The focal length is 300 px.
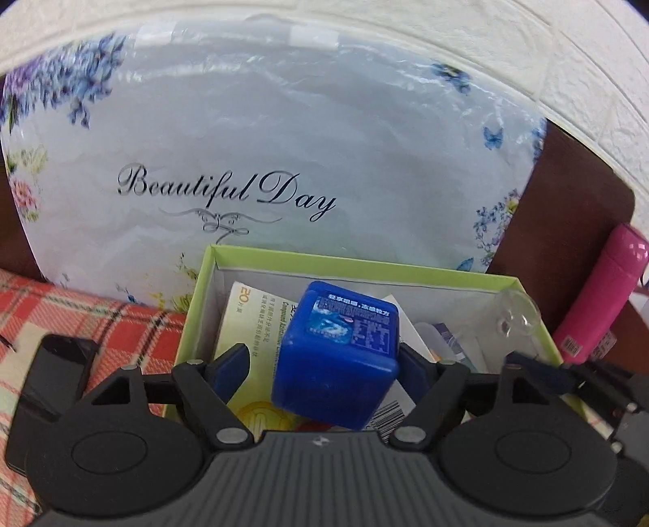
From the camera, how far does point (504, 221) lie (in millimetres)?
221

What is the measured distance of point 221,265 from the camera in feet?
0.711

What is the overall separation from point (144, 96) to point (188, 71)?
0.037m

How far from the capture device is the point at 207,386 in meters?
0.081

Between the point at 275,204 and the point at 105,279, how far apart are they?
0.664ft

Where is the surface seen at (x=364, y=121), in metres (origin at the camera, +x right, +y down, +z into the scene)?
(0.028, -0.098, 0.174)

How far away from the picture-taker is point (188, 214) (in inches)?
8.45

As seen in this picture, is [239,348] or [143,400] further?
[239,348]

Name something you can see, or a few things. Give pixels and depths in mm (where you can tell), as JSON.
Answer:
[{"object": "blue cube-shaped container", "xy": [338, 361], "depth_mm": 128}, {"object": "green-rimmed cardboard box", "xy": [406, 269], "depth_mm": 231}, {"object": "red checked cloth", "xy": [102, 324], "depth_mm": 234}, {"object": "pink bottle", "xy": [600, 292]}, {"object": "pale yellow medicine carton", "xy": [248, 324], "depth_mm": 182}]

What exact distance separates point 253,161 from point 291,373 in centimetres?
13.8

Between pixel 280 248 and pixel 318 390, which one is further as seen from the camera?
pixel 280 248

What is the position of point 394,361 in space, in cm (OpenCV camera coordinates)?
(3.3, 3.9, 13.0)

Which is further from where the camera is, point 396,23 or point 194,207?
point 194,207

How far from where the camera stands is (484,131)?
0.571 ft

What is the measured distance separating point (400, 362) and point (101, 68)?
26.7 cm

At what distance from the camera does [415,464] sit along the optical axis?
51mm

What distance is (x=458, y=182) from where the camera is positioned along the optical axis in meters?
0.200

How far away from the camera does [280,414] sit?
0.153m
